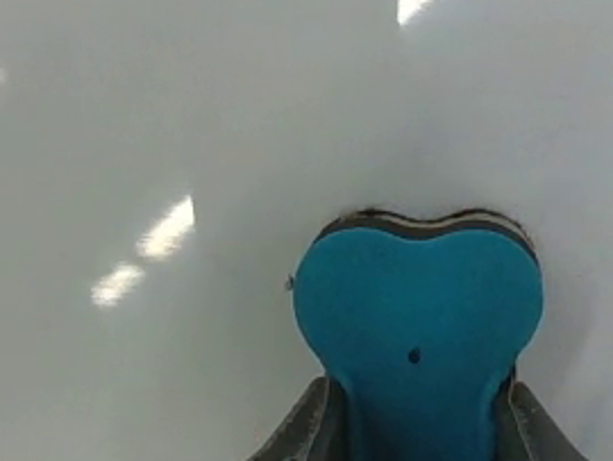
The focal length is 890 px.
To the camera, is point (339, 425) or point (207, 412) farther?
point (207, 412)

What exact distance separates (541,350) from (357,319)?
47 mm

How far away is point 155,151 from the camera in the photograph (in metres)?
0.151

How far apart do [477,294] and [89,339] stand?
0.071 m

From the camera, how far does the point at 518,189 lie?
0.150 meters

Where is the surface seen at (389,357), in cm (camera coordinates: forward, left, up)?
(13.0, -1.2, -1.9)

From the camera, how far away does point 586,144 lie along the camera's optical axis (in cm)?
14.8

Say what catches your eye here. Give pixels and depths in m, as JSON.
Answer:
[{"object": "blue eraser", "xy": [416, 391], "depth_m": 0.130}]

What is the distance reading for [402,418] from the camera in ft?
0.428

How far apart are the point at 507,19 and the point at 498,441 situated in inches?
2.68

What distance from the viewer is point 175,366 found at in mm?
162

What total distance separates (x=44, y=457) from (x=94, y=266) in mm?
39

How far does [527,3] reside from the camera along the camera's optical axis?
142 mm

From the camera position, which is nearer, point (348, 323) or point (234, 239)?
point (348, 323)

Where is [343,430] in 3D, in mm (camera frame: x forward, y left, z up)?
(129, -6, -29)

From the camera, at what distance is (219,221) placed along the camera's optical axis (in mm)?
154

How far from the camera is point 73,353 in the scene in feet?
0.530
